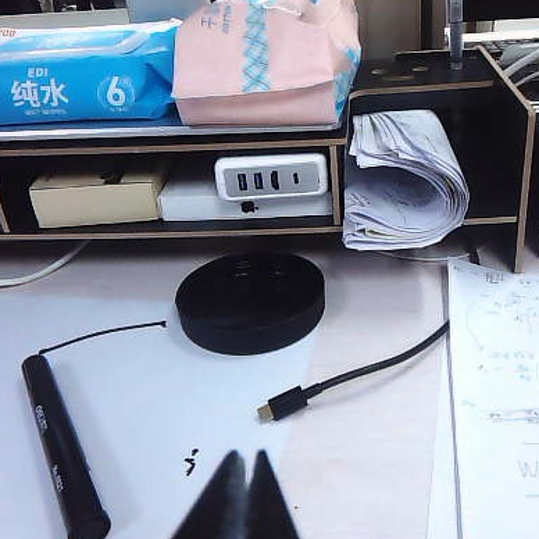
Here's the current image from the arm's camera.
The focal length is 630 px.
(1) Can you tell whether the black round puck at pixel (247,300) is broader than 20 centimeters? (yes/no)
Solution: no
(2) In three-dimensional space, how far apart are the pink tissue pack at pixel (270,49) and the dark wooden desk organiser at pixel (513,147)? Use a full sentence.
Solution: distance from the pink tissue pack at pixel (270,49) to the dark wooden desk organiser at pixel (513,147) is roughly 18.2 centimeters
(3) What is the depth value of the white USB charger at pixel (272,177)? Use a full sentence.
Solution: From the viewpoint of this photo, the white USB charger at pixel (272,177) is 43.2 centimeters away.
